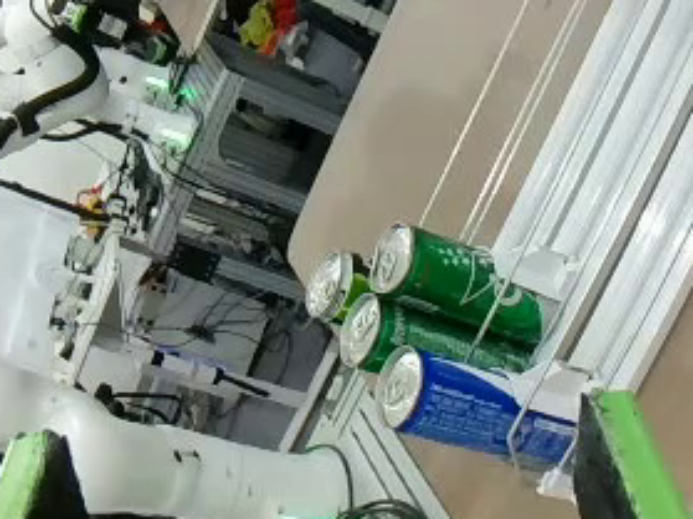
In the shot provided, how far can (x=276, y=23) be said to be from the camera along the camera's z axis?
13.127 feet

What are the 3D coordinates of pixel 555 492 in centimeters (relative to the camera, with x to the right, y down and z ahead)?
(13.1, 14.9, 55.3)

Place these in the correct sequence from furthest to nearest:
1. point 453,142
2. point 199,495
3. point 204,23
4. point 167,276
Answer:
point 167,276
point 204,23
point 199,495
point 453,142

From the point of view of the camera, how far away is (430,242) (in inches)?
22.86

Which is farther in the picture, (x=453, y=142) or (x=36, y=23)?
(x=36, y=23)

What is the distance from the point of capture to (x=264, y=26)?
399.9 centimetres

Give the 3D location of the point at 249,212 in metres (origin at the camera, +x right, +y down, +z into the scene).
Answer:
(-0.306, -0.147, 2.846)

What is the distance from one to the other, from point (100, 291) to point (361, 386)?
5.441ft

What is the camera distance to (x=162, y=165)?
255.2 cm

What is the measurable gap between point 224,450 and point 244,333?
238.9 centimetres

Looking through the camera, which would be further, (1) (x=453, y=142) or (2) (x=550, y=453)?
(1) (x=453, y=142)

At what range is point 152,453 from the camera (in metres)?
1.01

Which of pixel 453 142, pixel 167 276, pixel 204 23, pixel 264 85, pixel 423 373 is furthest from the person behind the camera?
pixel 167 276

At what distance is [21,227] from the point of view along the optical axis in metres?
3.05

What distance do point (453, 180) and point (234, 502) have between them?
487 millimetres

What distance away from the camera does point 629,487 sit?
0.12 m

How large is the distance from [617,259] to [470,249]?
102 millimetres

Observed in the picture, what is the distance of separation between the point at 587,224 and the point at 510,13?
301 millimetres

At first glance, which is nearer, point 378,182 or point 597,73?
point 597,73

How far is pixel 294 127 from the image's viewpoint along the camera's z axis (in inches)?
114.82

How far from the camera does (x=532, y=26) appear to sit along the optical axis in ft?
2.63

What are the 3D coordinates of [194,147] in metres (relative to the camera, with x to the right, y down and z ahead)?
(-0.423, -0.308, 2.490)

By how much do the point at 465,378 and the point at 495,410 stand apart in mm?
28
